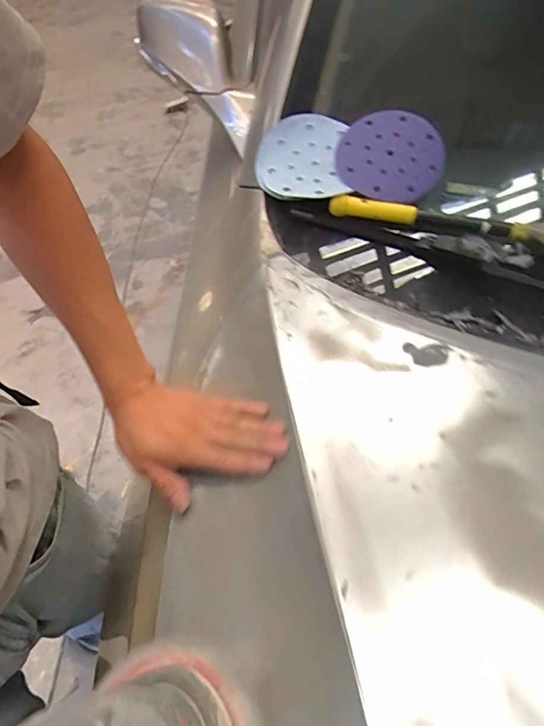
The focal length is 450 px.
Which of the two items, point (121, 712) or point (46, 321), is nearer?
point (121, 712)

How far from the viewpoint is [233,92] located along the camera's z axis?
2.399 feet

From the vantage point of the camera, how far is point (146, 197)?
2146 millimetres

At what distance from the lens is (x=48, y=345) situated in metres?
1.68

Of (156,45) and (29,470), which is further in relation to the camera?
(156,45)

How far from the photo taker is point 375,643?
0.33 meters

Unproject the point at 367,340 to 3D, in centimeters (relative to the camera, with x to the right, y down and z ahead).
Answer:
(10.5, -2.5, 49.7)

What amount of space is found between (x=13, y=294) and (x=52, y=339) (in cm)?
27.4

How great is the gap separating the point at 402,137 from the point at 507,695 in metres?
0.61

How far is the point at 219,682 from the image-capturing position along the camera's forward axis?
0.33 meters

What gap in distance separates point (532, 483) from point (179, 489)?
316 millimetres

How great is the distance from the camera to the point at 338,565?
14.19 inches

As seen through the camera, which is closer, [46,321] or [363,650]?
[363,650]

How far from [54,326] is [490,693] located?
1.75m

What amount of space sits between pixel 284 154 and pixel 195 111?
2.08 meters

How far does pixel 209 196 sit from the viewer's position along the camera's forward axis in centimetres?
80.6

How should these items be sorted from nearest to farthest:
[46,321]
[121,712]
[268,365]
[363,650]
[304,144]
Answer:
[121,712] → [363,650] → [268,365] → [304,144] → [46,321]

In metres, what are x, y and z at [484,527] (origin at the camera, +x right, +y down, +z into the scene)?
(0.173, 0.134, 0.369)

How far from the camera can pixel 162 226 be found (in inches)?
80.29

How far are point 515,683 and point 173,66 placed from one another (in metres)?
0.89

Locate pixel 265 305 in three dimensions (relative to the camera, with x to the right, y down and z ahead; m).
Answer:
(-0.007, -0.069, 0.539)

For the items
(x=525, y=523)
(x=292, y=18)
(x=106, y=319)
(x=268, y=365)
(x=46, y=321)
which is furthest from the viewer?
(x=46, y=321)

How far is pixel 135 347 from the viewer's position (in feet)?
1.51
